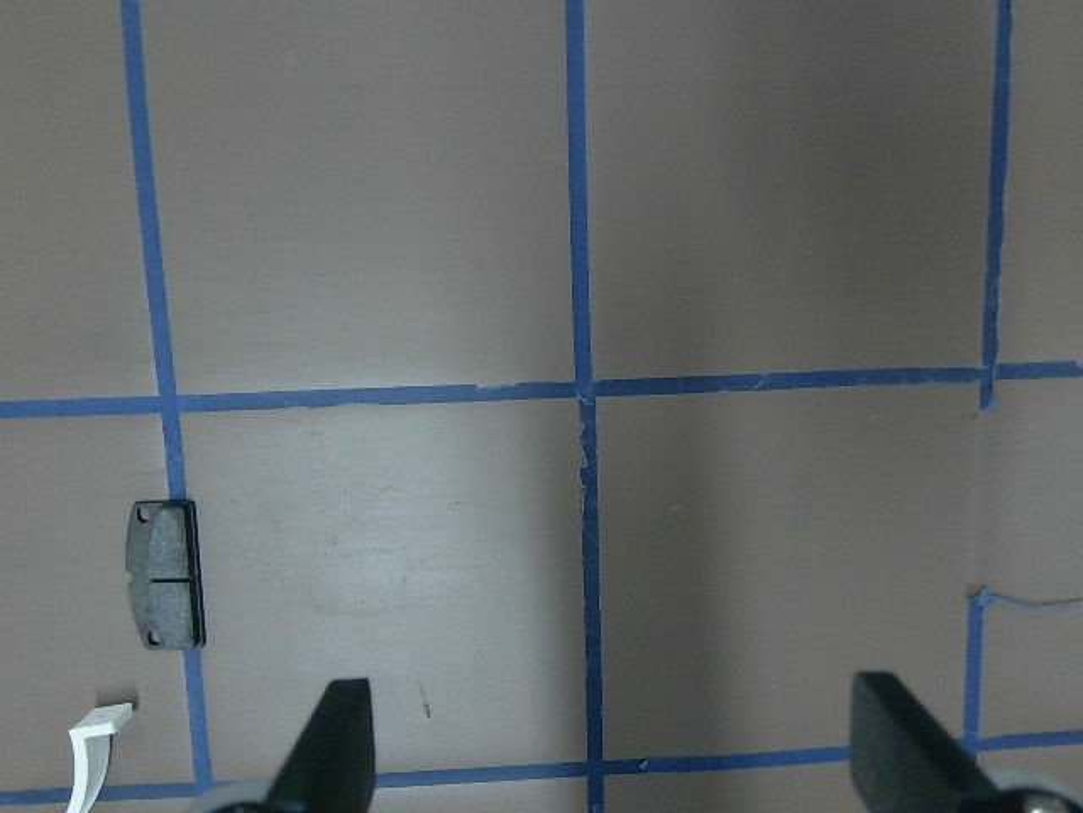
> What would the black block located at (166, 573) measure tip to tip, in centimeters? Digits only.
9
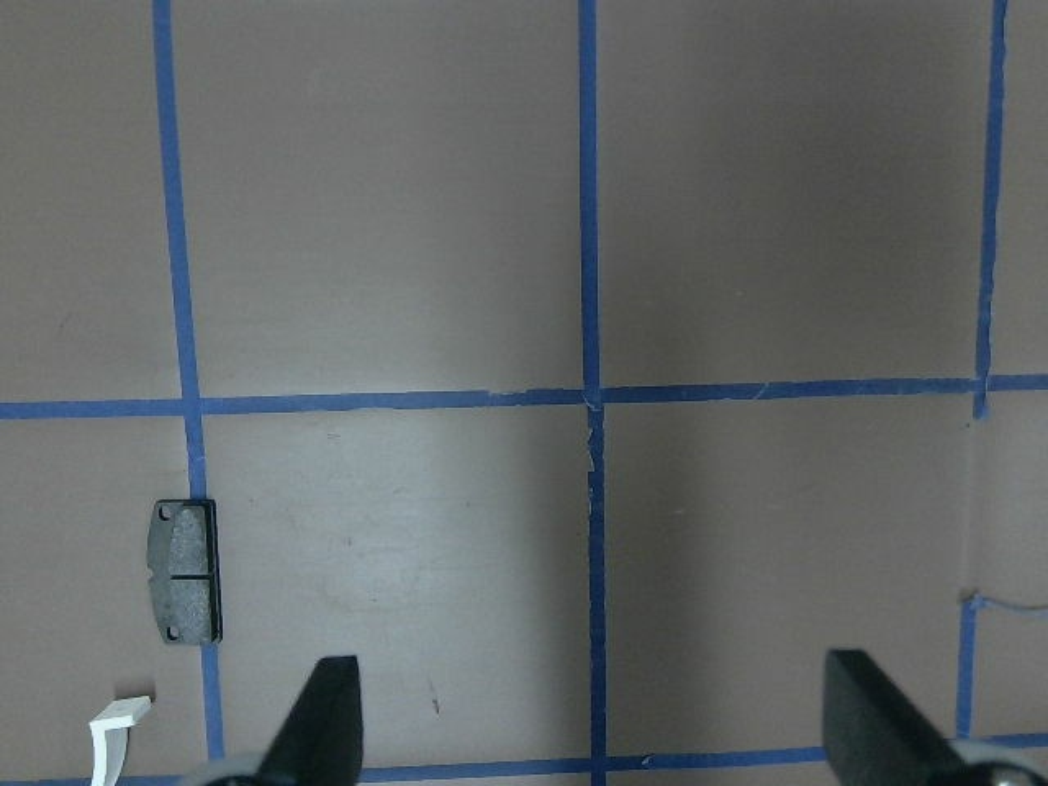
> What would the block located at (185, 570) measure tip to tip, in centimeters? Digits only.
9
